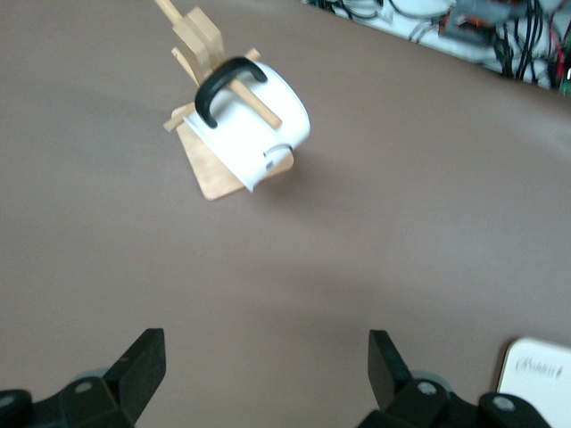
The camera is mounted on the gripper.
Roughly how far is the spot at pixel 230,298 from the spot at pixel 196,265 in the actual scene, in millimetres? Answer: Approx. 79 millimetres
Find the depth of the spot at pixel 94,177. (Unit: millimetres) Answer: Approx. 568 millimetres
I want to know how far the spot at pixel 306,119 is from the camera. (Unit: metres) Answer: Approx. 0.316 metres
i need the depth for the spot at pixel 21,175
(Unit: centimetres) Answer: Approx. 55.9 centimetres
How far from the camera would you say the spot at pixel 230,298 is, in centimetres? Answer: Approx. 58.1 centimetres
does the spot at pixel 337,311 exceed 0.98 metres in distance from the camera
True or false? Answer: False
